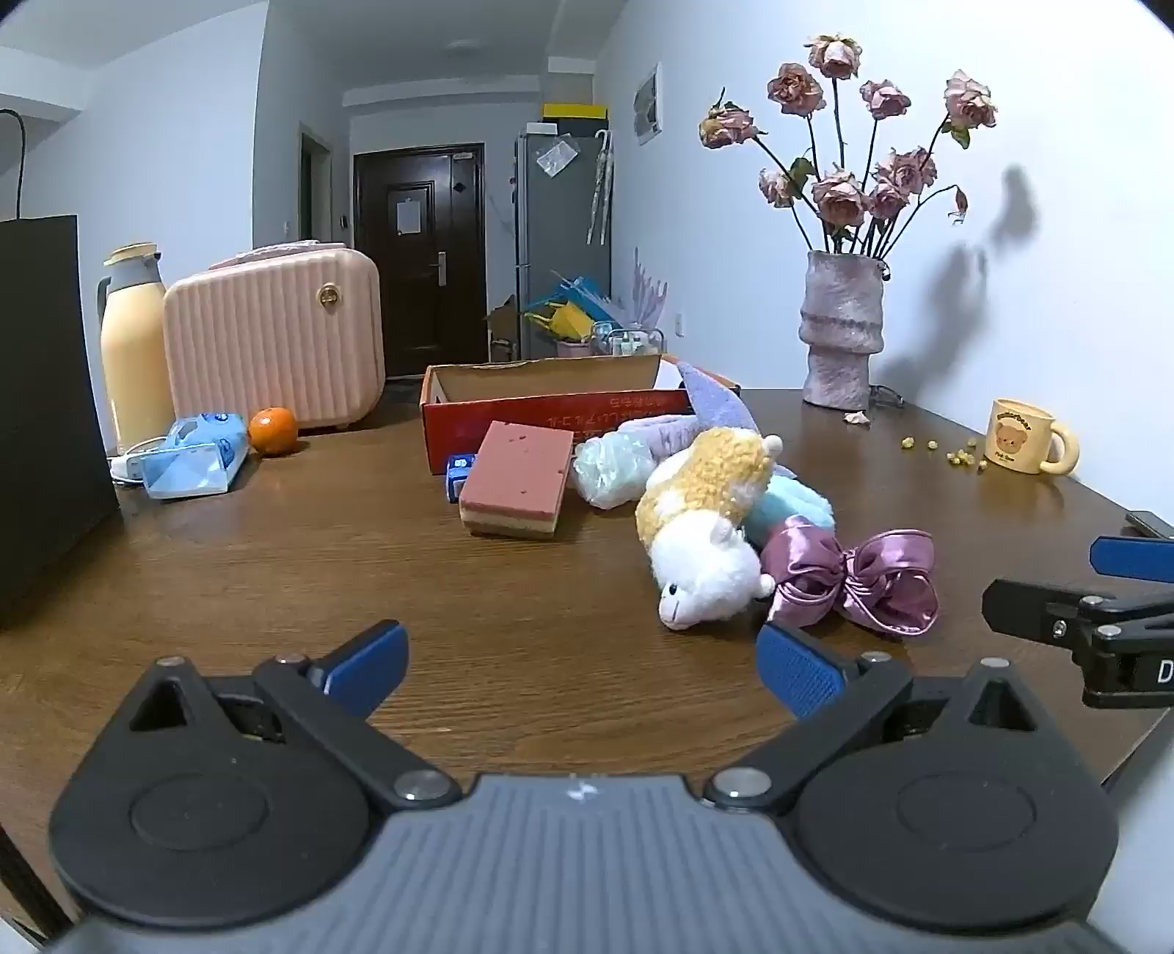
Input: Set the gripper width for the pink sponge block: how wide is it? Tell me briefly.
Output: 7.2 cm, roughly.
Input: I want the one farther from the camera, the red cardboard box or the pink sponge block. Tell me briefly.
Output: The red cardboard box is more distant.
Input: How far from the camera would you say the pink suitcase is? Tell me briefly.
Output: Somewhere near 59.2 cm.
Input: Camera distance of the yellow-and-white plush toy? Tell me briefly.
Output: About 32.4 cm.
